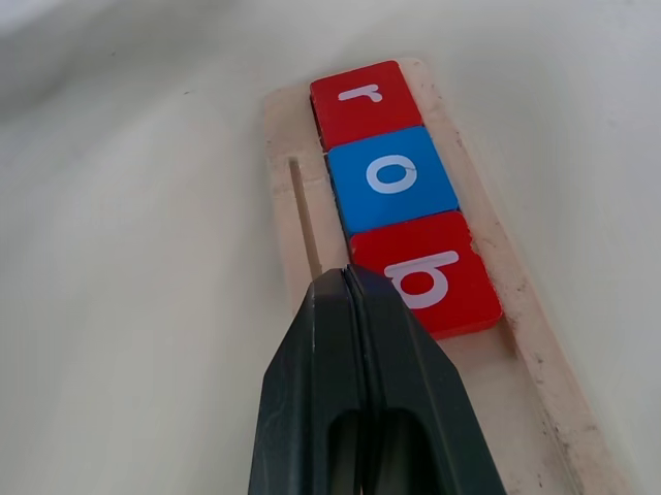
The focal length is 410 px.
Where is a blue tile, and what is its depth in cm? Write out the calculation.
Location: (390, 179)
Edge pixels: (335, 193), (442, 166)
Size in pixels = sqrt((442 - 335)**2 + (193 - 166)**2) = 110 px
True size ~ 3.1 cm
Depth = focal length * true size / size in pixels = 410 * 3.1 / 110 = 11.6 cm
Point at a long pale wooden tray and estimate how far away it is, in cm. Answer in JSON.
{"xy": [544, 440], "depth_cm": 8.7}
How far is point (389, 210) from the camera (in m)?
0.11
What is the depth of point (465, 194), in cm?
11.8
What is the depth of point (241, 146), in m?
0.15
